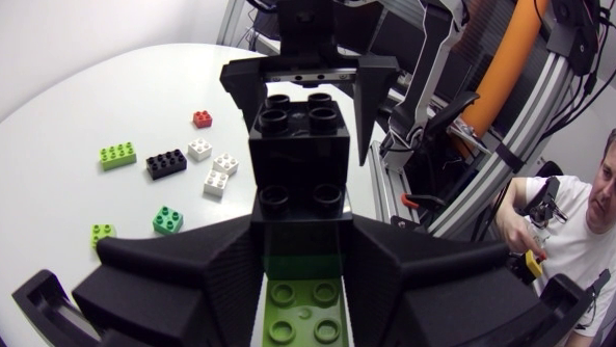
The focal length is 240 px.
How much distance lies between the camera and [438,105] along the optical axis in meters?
1.904

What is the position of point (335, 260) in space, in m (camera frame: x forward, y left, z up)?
(0.089, -0.011, -0.035)

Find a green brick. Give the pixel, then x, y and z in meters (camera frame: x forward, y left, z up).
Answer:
[303, 305], at (0.089, 0.001, -0.056)

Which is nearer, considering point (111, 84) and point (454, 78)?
point (111, 84)

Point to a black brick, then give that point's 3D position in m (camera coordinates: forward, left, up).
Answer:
[166,164], at (0.315, 0.216, 0.010)

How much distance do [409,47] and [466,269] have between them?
6.519ft

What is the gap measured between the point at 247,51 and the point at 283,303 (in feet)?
3.532

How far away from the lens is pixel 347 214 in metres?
0.081

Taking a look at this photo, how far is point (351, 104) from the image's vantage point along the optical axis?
0.882 metres

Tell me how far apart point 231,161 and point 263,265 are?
1.018ft

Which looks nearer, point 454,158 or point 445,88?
point 454,158

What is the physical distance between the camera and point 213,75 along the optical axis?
25.16 inches

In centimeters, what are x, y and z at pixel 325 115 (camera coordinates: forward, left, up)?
(8.6, -0.7, 2.1)

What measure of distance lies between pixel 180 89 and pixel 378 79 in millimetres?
529

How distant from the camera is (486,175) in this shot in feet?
0.767

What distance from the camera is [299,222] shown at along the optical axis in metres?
0.077

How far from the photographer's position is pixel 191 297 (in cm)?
3.6

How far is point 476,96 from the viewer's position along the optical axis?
97.3cm
